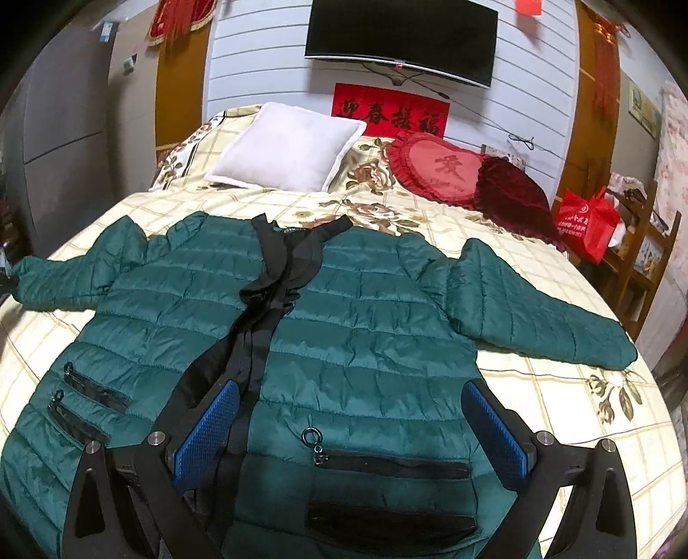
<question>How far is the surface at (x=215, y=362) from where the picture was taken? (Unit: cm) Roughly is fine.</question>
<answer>19 cm</answer>
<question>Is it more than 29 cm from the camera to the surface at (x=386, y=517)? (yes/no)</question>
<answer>No</answer>
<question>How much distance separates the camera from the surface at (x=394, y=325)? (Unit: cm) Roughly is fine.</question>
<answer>27 cm</answer>
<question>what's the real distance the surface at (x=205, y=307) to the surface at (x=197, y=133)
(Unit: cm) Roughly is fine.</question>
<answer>98 cm</answer>
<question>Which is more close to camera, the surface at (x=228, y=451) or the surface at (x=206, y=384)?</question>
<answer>The surface at (x=228, y=451)</answer>
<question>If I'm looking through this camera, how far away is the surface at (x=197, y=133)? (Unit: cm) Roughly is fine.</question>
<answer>78 cm</answer>
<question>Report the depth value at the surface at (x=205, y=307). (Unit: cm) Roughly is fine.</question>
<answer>25 cm</answer>
